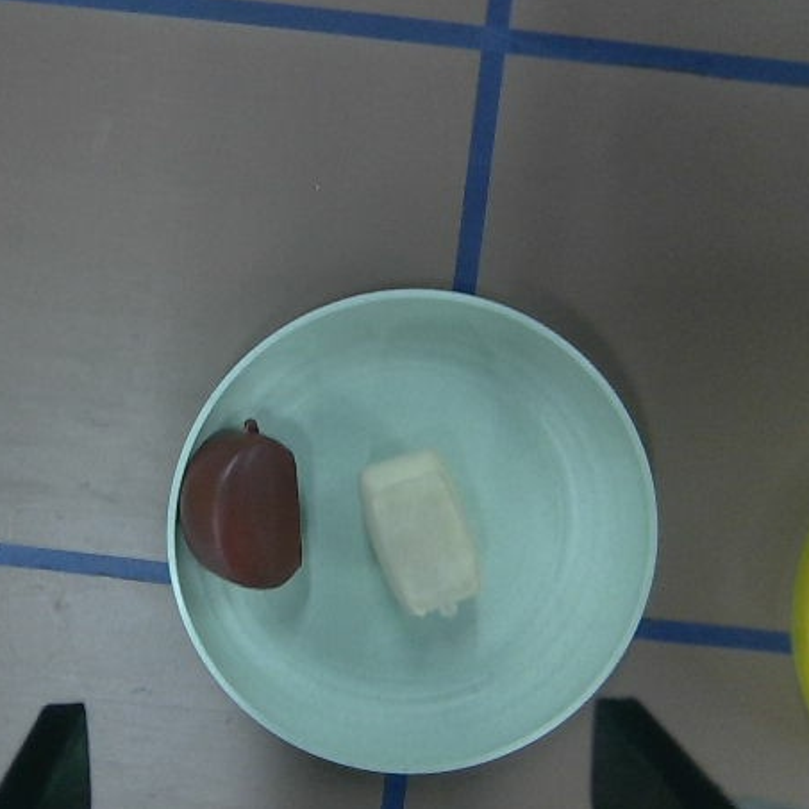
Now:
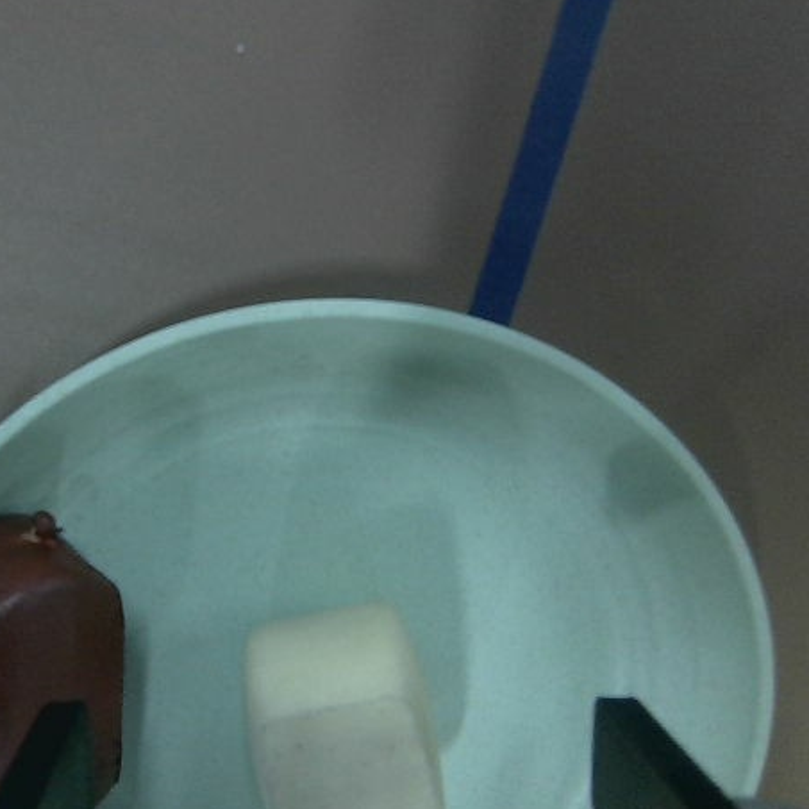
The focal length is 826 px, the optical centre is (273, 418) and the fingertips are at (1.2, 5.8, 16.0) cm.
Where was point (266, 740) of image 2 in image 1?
[374, 504]
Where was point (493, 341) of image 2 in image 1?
[459, 302]
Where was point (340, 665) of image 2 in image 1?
[405, 464]
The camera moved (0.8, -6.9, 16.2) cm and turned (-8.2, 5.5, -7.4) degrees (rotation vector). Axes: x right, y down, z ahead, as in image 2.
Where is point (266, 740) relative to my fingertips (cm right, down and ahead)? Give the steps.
Match in image 1: (374, 504)
Lens distortion: small
With the camera's turn undone = (374, 504) rotated by (8.2, -5.5, 7.4) degrees = (290, 393)
Parallax in y = 393 - 740 = -347 px
Pixels from centre = 393 - 418 = -25 px
Depth = (focal length * move down - pixels from centre * move ahead) / parallax = (826 * (-6.9) - (-25) * 16.2) / (-347) = (-5699.4 - (-405)) / (-347) = -5294.4 / (-347) = 15.3 cm
Right of the camera = (x - centre x) * depth / focal length = (266 - 273) * 15.3 / 826 = -0.1 cm
Down from the camera = (y - centre y) * depth / focal length = (740 - 418) * 15.3 / 826 = 6.0 cm
From the fingertips = (right, down, depth) - fingertips = (-0.1, 6.0, 15.3) - (1.2, 5.8, 16.0) = (-1.3, 0.2, -0.7) cm
Would closing now pinch that exact spot? yes
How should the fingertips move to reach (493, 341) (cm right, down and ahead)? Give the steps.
Match in image 1: (459, 302)
Lens distortion: small
With the camera's turn undone = (459, 302) rotated by (8.2, -5.5, 7.4) degrees = (403, 202)
Parallax in y = 202 - 341 = -139 px
Pixels from centre = 202 - 418 = -216 px
Depth = (focal length * move down - pixels from centre * move ahead) / parallax = (826 * (-6.9) - (-216) * 16.2) / (-139) = (-5699.4 - (-3499.2)) / (-139) = -2200.2 / (-139) = 15.8 cm
Right of the camera = (x - centre x) * depth / focal length = (493 - 273) * 15.8 / 826 = 4.2 cm
Down from the camera = (y - centre y) * depth / focal length = (341 - 418) * 15.8 / 826 = -1.5 cm
From the fingertips = (right, down, depth) - fingertips = (4.2, -1.5, 15.8) - (1.2, 5.8, 16.0) = (3.0, -7.3, -0.2) cm
Would closing now pinch that exact spot? no
